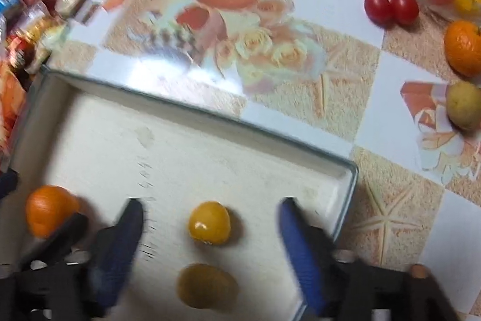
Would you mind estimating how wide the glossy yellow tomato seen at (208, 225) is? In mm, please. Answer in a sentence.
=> I'd put it at 21 millimetres.
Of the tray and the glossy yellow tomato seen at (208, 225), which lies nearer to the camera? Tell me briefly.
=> Closer: the glossy yellow tomato
